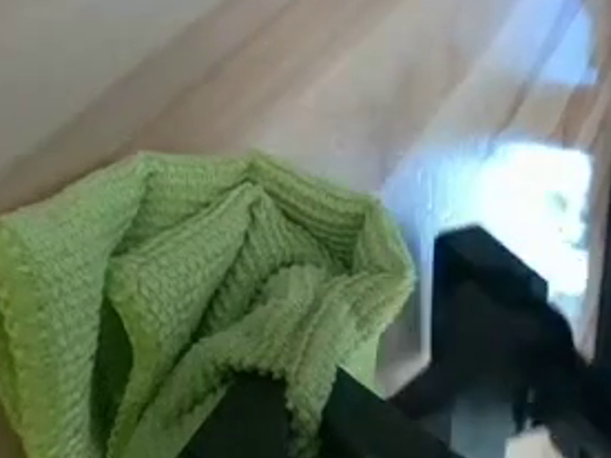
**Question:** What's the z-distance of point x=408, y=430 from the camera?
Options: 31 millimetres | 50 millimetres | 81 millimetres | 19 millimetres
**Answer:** 81 millimetres

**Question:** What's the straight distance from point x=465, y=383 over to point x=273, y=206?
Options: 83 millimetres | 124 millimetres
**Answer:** 83 millimetres

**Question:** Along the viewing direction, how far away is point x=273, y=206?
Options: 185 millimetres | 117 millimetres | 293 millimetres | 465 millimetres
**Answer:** 117 millimetres

